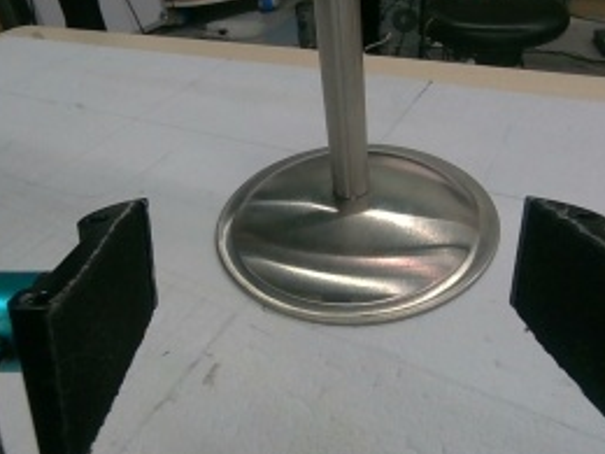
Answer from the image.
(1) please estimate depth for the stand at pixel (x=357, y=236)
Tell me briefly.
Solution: The stand at pixel (x=357, y=236) lies at roughly 24.8 centimeters from the camera.
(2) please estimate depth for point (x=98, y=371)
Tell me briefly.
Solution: Point (x=98, y=371) lies at roughly 7.5 centimeters from the camera.
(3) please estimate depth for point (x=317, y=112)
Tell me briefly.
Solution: Point (x=317, y=112) lies at roughly 37.1 centimeters from the camera.
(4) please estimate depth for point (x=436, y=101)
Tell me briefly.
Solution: Point (x=436, y=101) lies at roughly 36.2 centimeters from the camera.
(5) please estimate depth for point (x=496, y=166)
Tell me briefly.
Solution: Point (x=496, y=166) lies at roughly 29.2 centimeters from the camera.
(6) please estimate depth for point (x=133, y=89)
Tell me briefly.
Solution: Point (x=133, y=89) lies at roughly 45.2 centimeters from the camera.
